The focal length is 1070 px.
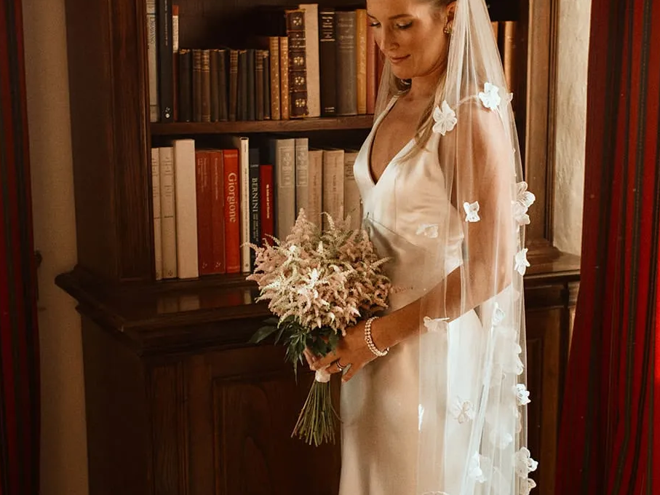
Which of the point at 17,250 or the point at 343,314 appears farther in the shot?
the point at 17,250

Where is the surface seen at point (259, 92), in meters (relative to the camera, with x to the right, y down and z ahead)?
(-0.16, -0.35, 2.42)

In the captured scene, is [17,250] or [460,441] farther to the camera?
[17,250]

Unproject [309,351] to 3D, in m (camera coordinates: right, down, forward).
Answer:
(-0.04, 0.20, 2.04)

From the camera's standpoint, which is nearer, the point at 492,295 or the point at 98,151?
the point at 492,295

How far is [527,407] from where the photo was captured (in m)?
2.63

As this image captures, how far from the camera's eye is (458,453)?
204 cm

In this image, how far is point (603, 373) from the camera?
2.53 meters

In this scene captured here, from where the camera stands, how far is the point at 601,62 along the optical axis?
2439 millimetres

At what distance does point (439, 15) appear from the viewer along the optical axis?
1.95 metres

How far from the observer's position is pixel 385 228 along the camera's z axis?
2.06m

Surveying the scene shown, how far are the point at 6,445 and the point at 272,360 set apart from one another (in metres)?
0.65

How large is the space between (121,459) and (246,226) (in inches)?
23.4

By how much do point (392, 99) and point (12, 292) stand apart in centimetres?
97

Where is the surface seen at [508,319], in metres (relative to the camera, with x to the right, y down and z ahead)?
(0.34, 0.14, 2.03)

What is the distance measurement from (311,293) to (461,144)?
38 centimetres

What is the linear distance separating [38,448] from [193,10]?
1089mm

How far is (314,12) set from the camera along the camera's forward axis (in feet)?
8.05

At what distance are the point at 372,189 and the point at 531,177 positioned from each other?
641mm

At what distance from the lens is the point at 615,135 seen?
244cm

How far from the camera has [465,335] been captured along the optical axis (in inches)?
81.5
